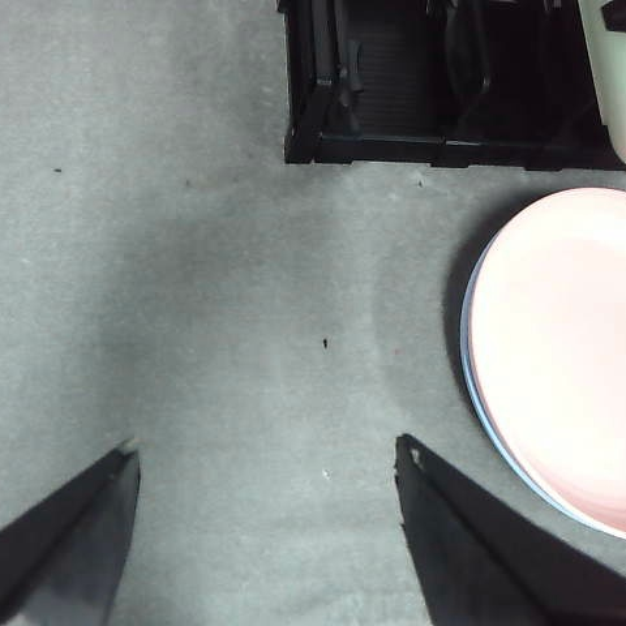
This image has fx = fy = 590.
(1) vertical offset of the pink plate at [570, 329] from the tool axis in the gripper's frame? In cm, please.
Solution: down by 6.4 cm
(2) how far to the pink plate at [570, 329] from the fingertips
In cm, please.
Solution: 30.0 cm
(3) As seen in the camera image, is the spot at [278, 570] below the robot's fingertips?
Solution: yes
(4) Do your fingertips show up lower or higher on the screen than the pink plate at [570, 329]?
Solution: lower
